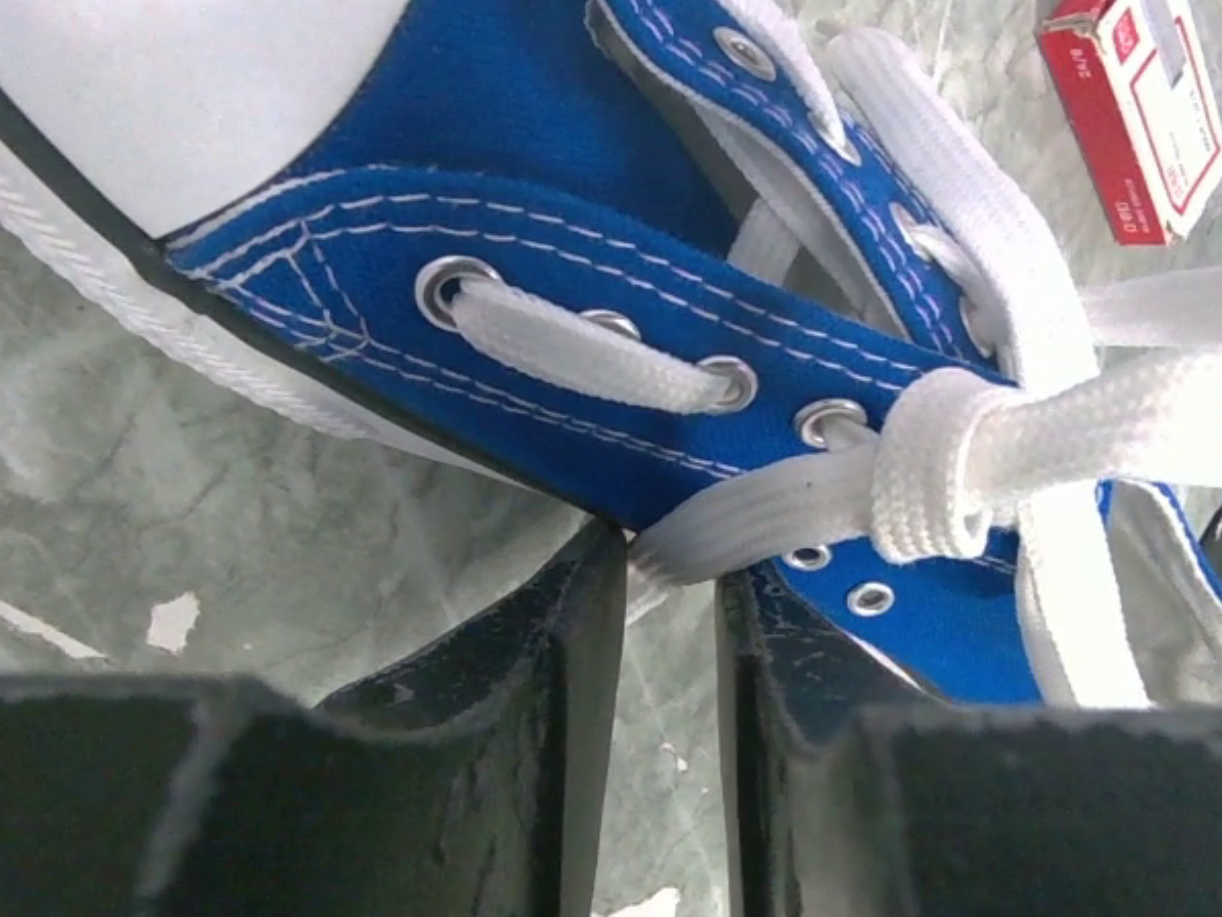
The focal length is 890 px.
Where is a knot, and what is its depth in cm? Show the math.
Position in the image: (932, 518)
Endpoints: (936, 555), (956, 368)
Apparent size = sqrt((956 - 936)**2 + (555 - 368)**2) = 188 px
Actual size ~ 2.1 cm
Depth = focal length * actual size / apparent size = 890 * 2.1 / 188 = 9.9 cm
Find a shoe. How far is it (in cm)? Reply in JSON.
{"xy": [455, 175], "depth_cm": 8.6}
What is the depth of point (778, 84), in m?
0.11
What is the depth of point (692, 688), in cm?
18.7
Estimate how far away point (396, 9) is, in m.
0.09
